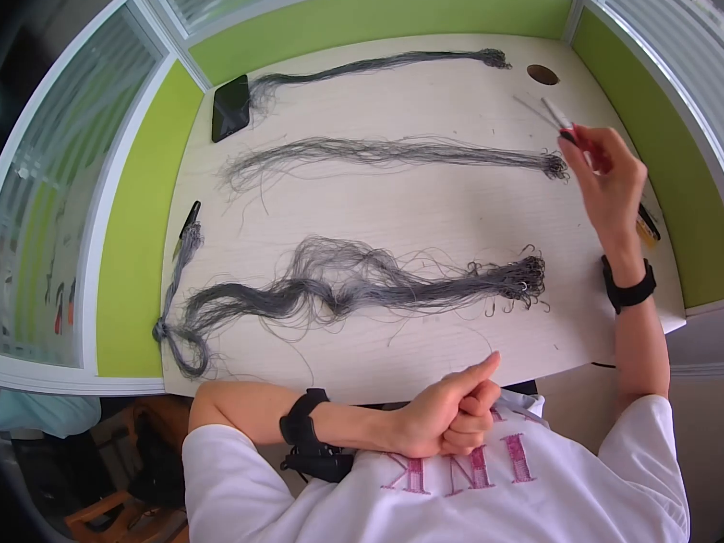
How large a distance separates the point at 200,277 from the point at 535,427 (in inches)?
17.65

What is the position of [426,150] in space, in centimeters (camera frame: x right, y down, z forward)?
(8.1, -15.8, 35.6)

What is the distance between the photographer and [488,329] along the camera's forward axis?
29.7 cm

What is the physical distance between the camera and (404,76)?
39.9 cm

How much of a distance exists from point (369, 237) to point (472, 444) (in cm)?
24.5

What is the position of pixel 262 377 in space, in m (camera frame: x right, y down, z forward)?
(-0.126, 0.131, 0.335)

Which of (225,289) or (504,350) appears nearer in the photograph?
(504,350)

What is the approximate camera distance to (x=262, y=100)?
0.443 m

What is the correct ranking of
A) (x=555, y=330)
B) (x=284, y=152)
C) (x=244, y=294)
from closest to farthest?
(x=555, y=330), (x=244, y=294), (x=284, y=152)

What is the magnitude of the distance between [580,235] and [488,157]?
0.519 ft

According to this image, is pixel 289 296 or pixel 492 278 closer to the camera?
pixel 492 278

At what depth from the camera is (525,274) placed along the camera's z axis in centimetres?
28.8

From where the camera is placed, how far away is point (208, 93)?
485 mm

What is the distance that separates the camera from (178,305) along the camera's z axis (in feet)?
1.234

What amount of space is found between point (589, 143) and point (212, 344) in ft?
1.651

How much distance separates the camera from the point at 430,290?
0.309 meters

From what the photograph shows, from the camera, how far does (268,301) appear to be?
1.149 feet

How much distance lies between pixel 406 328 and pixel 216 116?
0.499m

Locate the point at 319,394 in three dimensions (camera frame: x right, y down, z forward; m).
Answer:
(-0.046, 0.127, 0.285)

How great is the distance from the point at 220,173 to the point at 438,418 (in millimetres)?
443

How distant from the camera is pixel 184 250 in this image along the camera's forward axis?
386mm

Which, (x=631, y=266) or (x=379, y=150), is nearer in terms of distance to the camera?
(x=631, y=266)

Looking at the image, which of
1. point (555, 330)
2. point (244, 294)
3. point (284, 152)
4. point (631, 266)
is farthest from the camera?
point (284, 152)
